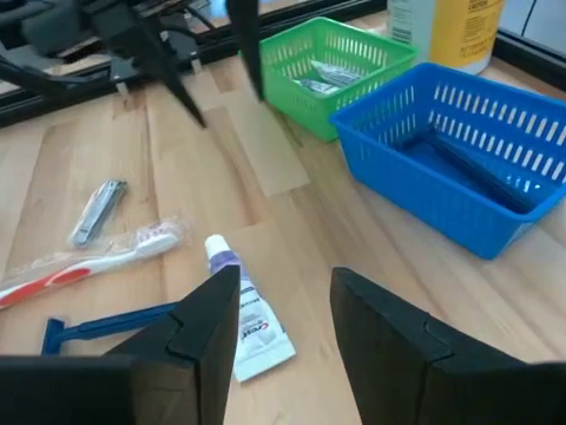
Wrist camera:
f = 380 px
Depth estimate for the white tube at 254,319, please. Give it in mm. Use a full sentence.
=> The distance from the camera to the white tube at 254,319 is 230 mm.
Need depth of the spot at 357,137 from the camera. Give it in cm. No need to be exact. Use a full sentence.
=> Along the camera's viewing axis, the spot at 357,137 is 27 cm out.
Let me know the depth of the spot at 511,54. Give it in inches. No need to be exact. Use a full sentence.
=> The spot at 511,54 appears at a camera distance of 16 in.
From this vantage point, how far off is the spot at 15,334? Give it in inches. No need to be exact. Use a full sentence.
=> The spot at 15,334 is at a depth of 10 in.
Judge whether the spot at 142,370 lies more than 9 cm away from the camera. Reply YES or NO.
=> NO
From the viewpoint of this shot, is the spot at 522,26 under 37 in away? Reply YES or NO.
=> NO
